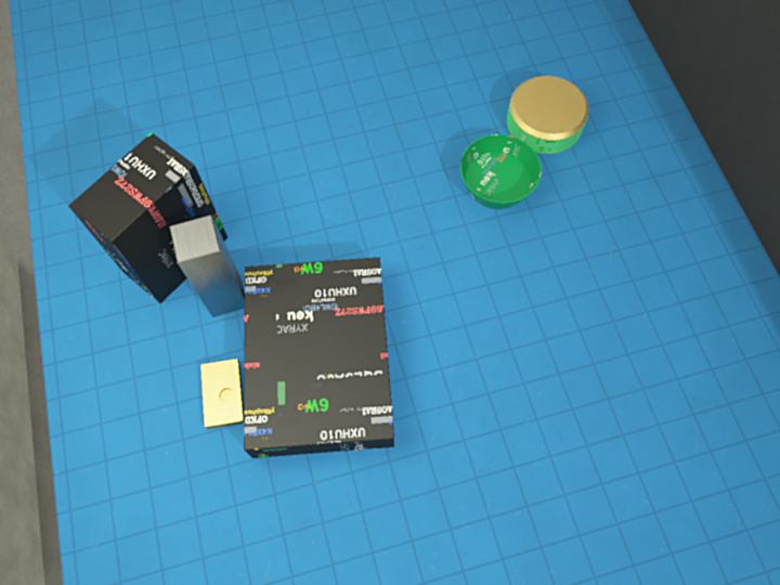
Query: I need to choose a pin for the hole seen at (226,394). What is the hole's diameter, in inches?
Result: 0.6 inches
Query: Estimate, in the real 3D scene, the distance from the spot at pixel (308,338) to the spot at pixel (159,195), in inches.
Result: 7.2 inches
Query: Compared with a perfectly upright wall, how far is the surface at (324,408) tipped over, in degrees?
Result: 90 deg
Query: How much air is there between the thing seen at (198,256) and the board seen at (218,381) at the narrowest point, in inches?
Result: 2.0 inches
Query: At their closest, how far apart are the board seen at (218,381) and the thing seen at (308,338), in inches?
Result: 0.3 inches
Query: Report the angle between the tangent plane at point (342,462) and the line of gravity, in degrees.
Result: 90 deg
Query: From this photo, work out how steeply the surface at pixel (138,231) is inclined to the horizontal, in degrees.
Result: 90 deg
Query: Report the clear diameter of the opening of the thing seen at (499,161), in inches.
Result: 3.2 inches
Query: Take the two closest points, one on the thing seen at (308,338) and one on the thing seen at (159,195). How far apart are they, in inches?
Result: 2.2 inches
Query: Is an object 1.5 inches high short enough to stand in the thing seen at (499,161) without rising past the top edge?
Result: No
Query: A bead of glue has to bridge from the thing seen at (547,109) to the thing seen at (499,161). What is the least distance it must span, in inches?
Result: 0.5 inches
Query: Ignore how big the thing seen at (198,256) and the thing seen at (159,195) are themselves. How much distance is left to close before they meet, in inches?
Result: 0.8 inches
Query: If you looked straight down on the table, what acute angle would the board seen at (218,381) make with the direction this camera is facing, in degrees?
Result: 9 deg
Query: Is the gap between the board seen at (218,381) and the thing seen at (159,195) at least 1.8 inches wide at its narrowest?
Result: Yes
